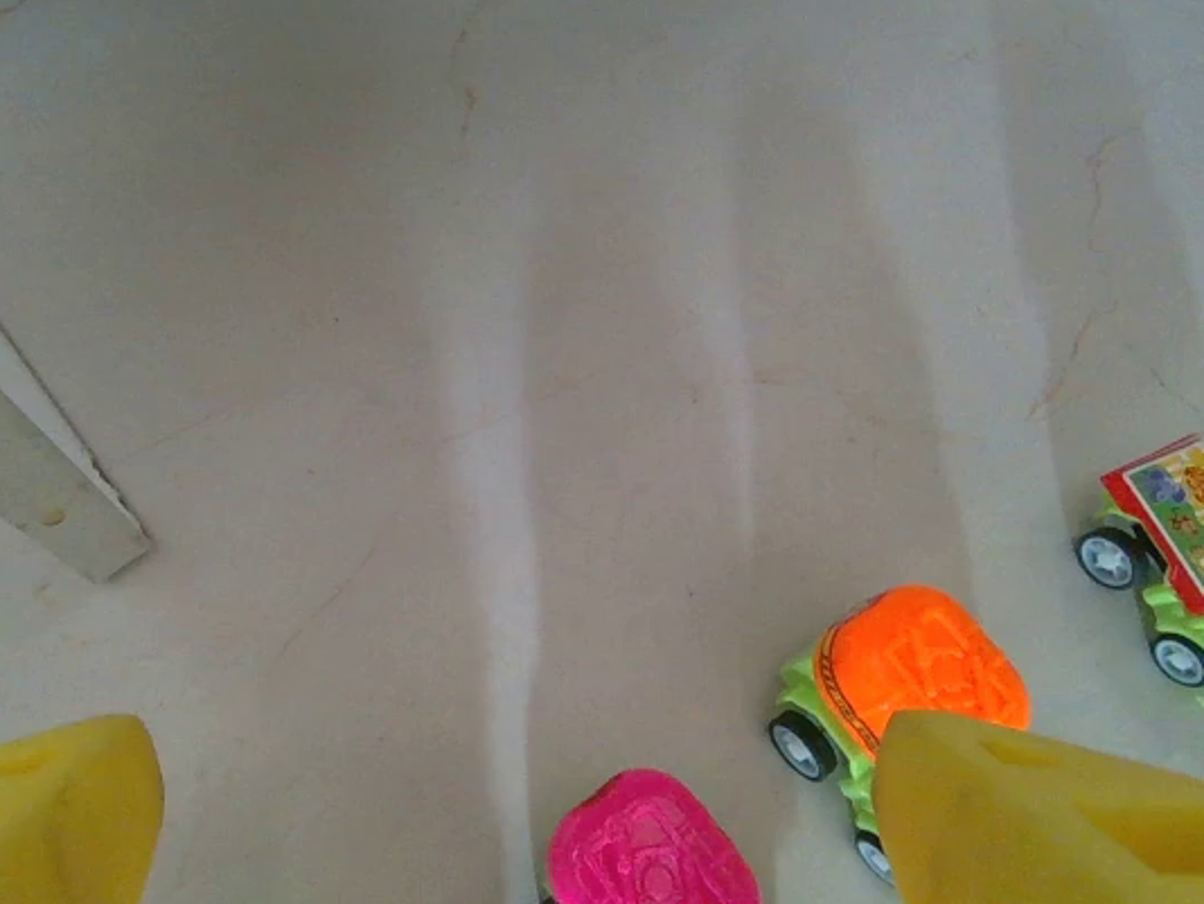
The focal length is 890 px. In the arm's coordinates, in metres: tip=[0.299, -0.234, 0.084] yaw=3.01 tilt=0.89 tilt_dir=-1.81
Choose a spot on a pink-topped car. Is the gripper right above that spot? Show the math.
Pink-topped car: pixel (659, 893)
Spot straight below the gripper: (466, 793)
Gap right in the picture: about 0.024 m
Gap up in the picture: about -0.015 m
Picture right, in the arm's axes = (cos(yaw), sin(yaw)) = (cos(3.01), sin(3.01)) = (-0.991, 0.131)
Picture up, in the arm's axes = (-sin(yaw), cos(yaw)) = (-0.131, -0.991)
Move = gap right * picture right + gap up * picture up = 0.024 * (-0.991, 0.131) + (-0.015) * (-0.131, -0.991) = (-0.022, 0.018) m
Target = tip + move = (0.299, -0.234) + (-0.022, 0.018) = (0.277, -0.216) m
Distance to move = sqrt((-0.022)^2 + 0.018^2) = 0.028 m
Lined up (within 0.02 m)? 0.028 >= 0.02, so no
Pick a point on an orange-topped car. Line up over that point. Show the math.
Orange-topped car: pixel (909, 650)
Spot straight below the gripper: (466, 793)
Gap right in the picture: about 0.066 m
Gap up in the picture: about 0.019 m
Picture right, in the arm's axes = (cos(yaw), sin(yaw)) = (cos(3.01), sin(3.01)) = (-0.991, 0.131)
Picture up, in the arm's axes = (-sin(yaw), cos(yaw)) = (-0.131, -0.991)
Move = gap right * picture right + gap up * picture up = 0.066 * (-0.991, 0.131) + 0.019 * (-0.131, -0.991) = (-0.068, -0.010) m
Target = tip + move = (0.299, -0.234) + (-0.068, -0.010) = (0.231, -0.244) m
Distance to move = sqrt((-0.068)^2 + (-0.010)^2) = 0.069 m
Lined up before moving (within 0.02 m)? 0.069 >= 0.02, so no
